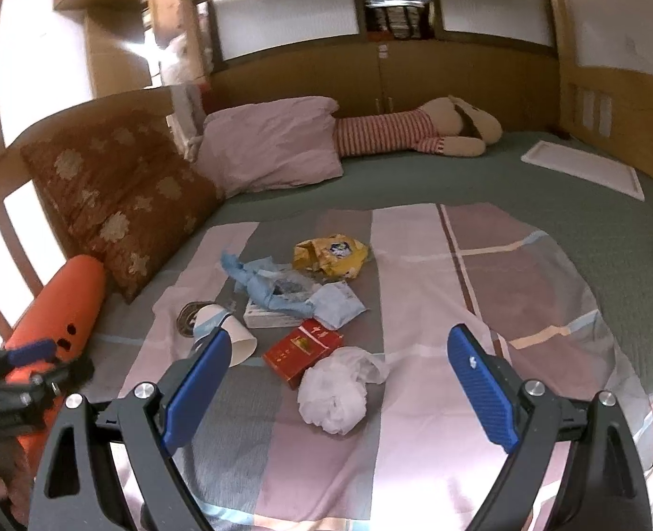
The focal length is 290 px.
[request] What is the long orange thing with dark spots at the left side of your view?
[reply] It looks like an orange stuffed toy or cushion with dark spots.
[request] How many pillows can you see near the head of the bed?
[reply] There are two pillows.
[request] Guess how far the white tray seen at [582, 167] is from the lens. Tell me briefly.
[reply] Somewhere near 70 centimetres.
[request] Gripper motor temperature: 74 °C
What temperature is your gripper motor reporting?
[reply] 74 °C
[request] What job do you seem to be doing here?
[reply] You seem to be picking up litter left on a bed.
